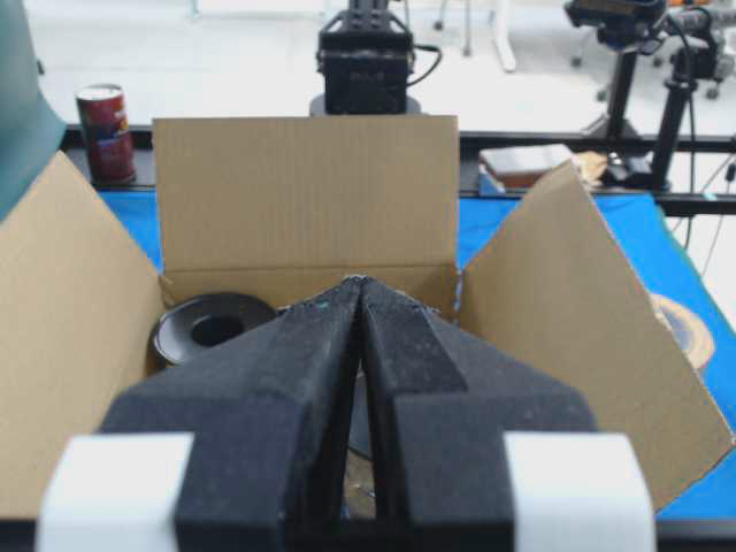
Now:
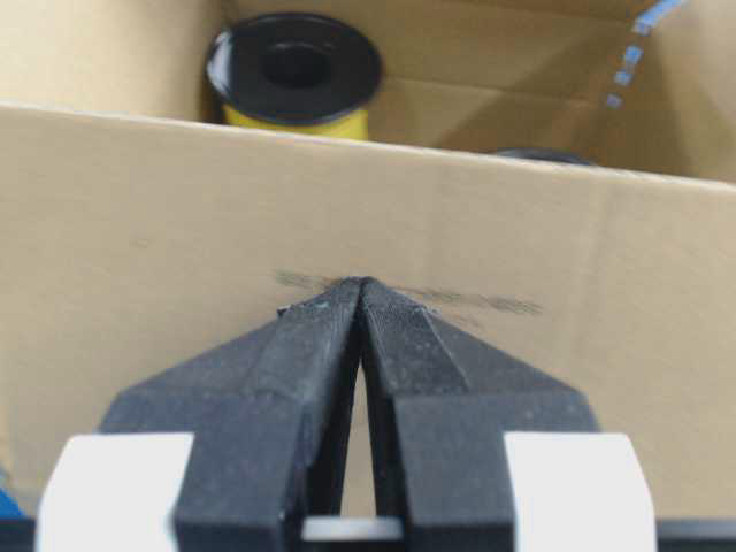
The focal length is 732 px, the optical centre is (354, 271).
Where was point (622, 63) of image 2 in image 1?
[447, 290]
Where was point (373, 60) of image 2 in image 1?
[268, 311]
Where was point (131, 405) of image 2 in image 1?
on the gripper
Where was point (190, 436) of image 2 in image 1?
on the gripper
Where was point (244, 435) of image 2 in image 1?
on the gripper
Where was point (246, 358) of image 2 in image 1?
on the gripper
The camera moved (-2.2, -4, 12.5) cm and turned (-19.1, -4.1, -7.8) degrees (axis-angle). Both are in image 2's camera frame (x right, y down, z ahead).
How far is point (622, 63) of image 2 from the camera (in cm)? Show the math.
In image 1: (447, 290)
Lens distortion: small
With the camera's turn undone = (447, 290) rotated by (19.1, 4.1, 7.8) degrees = (520, 55)
Disparity in x = 520 - 622 = -102 px
Pixels from centre = 520 - 354 = 166 px
Depth = (focal length * move right - pixels from centre * move ahead) / disparity = (732 * (-2.2) - 166 * 12.5) / (-102) = (-1610.4 - 2075) / (-102) = -3685.4 / (-102) = 36.1 cm
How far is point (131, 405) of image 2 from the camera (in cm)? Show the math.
In image 1: it moves with the camera, so can't triangulate
Depth ≈ 7.7 cm
